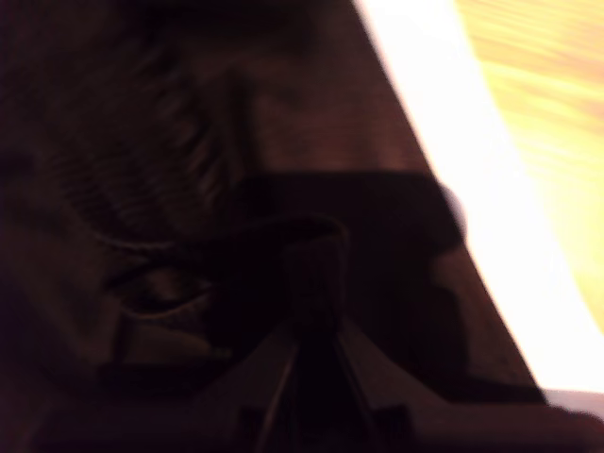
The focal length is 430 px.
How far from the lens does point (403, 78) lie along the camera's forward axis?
6.59 inches

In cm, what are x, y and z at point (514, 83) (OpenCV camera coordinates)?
(8.0, -5.6, 16.8)

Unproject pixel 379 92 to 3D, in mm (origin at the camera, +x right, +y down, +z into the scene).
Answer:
(28, -52, 166)

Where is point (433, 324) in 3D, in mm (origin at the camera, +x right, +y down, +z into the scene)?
(45, 35, 153)

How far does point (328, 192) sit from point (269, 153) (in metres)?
0.03

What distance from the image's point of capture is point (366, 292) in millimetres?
156

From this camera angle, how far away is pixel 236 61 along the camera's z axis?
170mm

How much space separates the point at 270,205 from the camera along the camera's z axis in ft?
0.53

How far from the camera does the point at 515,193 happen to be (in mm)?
159

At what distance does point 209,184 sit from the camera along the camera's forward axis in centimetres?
16.5

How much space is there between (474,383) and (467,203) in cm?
6.4

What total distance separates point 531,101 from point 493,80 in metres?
0.02

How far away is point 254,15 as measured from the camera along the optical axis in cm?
17.2

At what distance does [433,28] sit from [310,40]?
4.9 cm

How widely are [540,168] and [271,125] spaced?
0.10 m

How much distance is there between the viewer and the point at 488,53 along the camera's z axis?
6.71 inches

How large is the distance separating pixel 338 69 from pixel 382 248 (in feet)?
0.24

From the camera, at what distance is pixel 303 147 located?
16.4 cm
